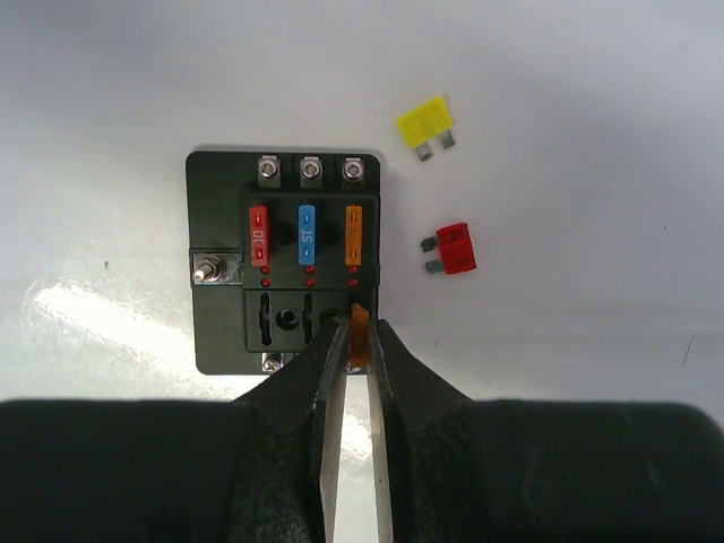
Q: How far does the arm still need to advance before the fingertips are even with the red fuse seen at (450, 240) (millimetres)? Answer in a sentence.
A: Depth-wise, along the approach, the red fuse seen at (450, 240) lies in front of the fingers by 40 millimetres.
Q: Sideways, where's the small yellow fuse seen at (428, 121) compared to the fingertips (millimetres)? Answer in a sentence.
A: Seen from the wrist camera, the small yellow fuse seen at (428, 121) is offset from the fingertips by 29 millimetres right.
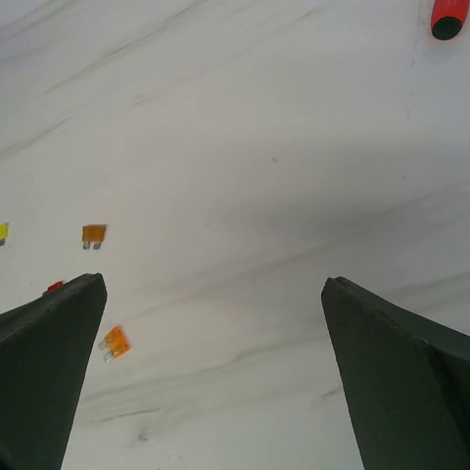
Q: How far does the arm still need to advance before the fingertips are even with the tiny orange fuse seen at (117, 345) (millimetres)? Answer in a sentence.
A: Depth-wise, along the approach, the tiny orange fuse seen at (117, 345) lies in front of the fingers by 33 millimetres.
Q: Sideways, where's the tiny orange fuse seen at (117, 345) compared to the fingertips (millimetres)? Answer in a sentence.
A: Seen from the wrist camera, the tiny orange fuse seen at (117, 345) is offset from the fingertips by 68 millimetres left.
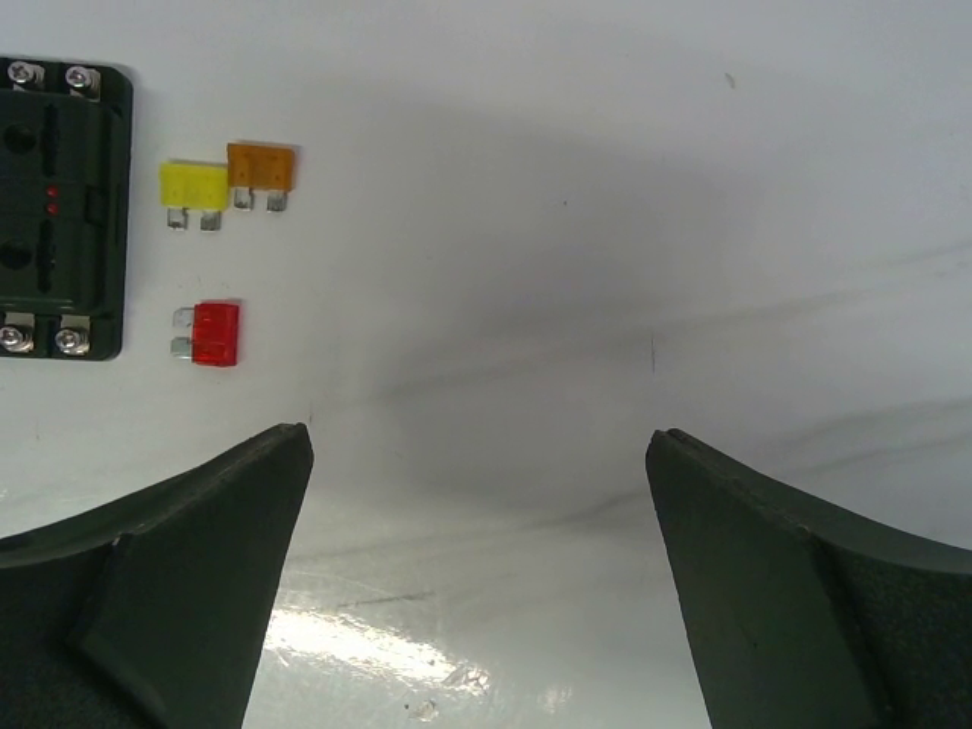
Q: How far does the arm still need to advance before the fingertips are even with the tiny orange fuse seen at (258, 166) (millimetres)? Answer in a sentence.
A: Depth-wise, along the approach, the tiny orange fuse seen at (258, 166) lies in front of the fingers by 78 millimetres.
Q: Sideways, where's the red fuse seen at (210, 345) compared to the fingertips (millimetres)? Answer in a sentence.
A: Seen from the wrist camera, the red fuse seen at (210, 345) is offset from the fingertips by 78 millimetres left.
